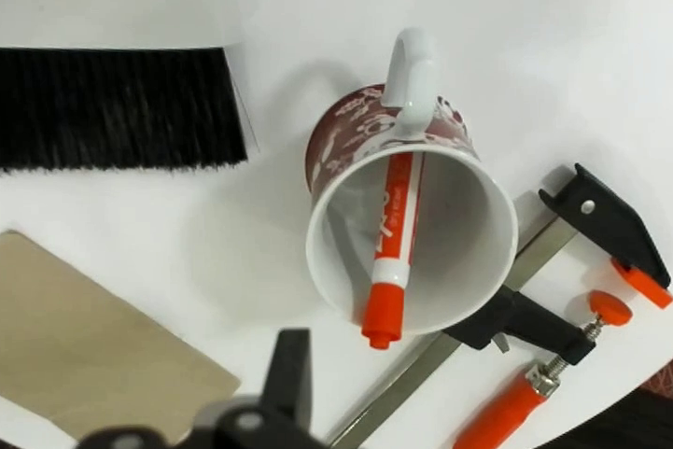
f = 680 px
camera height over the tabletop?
34.2 cm
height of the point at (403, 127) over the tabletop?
8.3 cm
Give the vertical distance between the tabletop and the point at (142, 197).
0.0 cm
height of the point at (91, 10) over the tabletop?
1.7 cm
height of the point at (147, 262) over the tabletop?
0.0 cm
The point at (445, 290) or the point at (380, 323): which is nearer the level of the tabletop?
The point at (445, 290)
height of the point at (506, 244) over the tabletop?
8.1 cm
